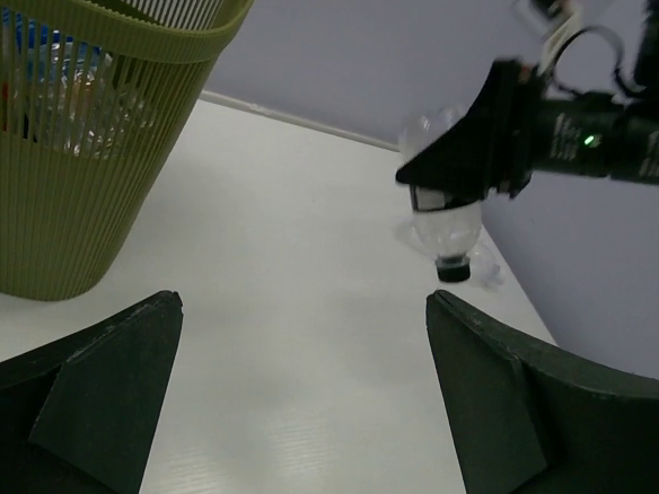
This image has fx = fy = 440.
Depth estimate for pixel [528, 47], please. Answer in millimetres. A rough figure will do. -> 891
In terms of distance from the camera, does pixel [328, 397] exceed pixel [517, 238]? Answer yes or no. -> No
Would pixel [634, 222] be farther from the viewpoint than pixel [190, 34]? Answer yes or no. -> Yes
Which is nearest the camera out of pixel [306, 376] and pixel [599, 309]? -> pixel [306, 376]
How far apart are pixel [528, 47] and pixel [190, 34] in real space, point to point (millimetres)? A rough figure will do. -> 861
